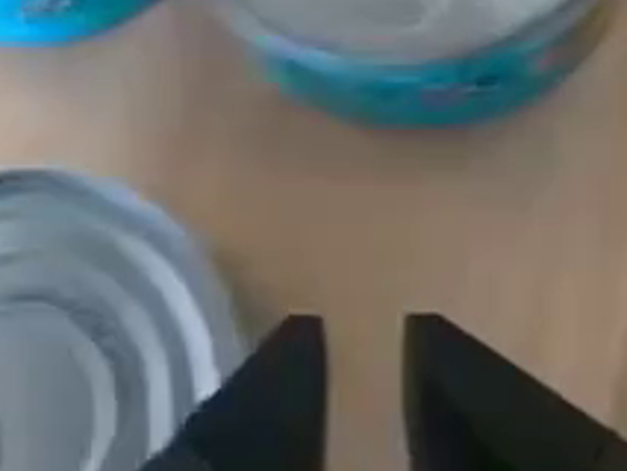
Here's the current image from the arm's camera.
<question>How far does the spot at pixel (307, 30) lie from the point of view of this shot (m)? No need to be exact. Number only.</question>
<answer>0.16</answer>
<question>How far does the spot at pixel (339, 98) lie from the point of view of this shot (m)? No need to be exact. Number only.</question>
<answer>0.17</answer>
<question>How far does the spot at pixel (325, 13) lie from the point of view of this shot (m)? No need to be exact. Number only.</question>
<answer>0.16</answer>
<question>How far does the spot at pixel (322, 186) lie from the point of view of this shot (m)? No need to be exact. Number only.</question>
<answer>0.19</answer>
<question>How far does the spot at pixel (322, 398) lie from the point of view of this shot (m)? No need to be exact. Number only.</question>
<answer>0.09</answer>
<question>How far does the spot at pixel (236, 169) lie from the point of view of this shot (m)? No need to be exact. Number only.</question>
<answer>0.19</answer>
